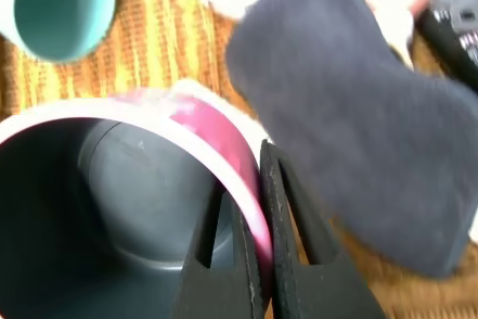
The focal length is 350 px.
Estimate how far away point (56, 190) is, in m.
0.108
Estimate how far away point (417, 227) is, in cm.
18.7
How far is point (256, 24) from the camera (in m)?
0.179
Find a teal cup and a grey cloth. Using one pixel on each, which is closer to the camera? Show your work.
Teal cup: pixel (64, 15), depth ≈ 25.9 cm
Grey cloth: pixel (365, 117), depth ≈ 16.8 cm
Depths: 16.8 < 25.9
Closer to the camera: grey cloth
